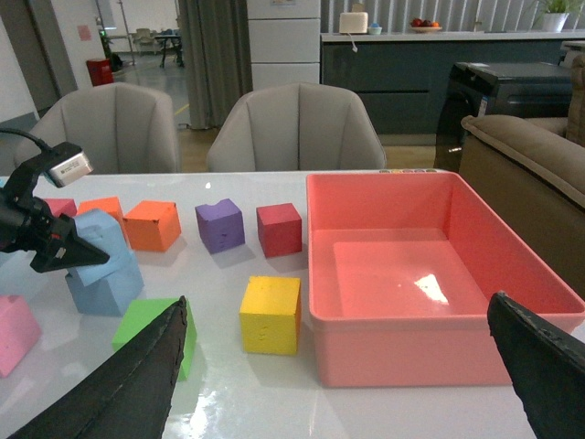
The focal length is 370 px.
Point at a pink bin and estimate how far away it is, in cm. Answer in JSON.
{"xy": [411, 337], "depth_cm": 32.2}
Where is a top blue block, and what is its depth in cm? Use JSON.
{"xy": [97, 232], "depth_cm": 41.4}
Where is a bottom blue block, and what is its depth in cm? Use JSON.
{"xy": [108, 291], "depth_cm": 43.9}
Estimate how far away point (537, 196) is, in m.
1.166
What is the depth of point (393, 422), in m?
0.339
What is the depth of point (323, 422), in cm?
34.2
